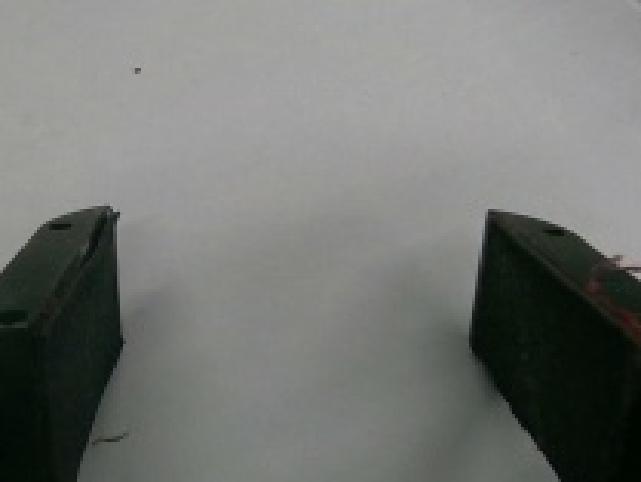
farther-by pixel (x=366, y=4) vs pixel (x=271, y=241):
3.2cm
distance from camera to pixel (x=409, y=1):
15.0cm
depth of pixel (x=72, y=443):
6.9cm
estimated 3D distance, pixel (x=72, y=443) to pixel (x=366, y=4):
11.5cm
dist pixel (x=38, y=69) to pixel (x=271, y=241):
6.1cm
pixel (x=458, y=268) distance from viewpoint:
11.9cm
